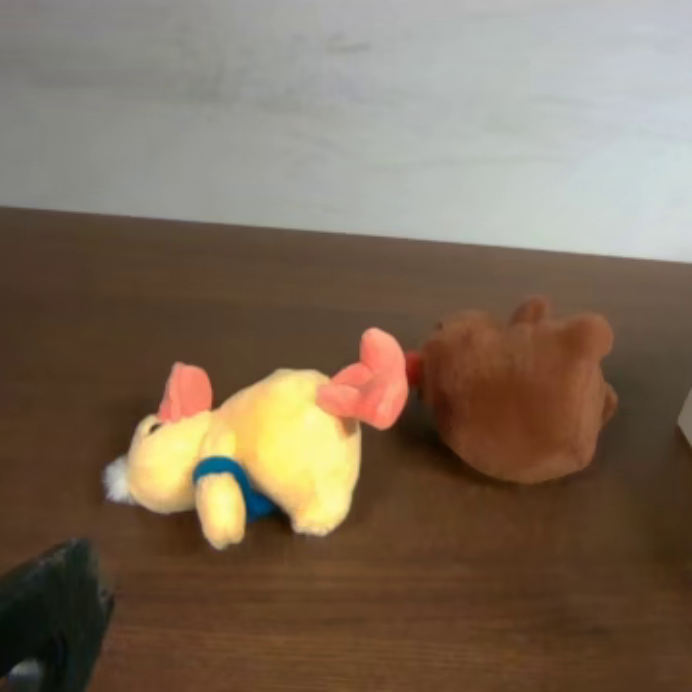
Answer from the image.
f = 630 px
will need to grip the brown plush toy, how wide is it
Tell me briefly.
0.094 metres
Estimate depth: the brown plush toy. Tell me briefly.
The depth is 0.328 metres.
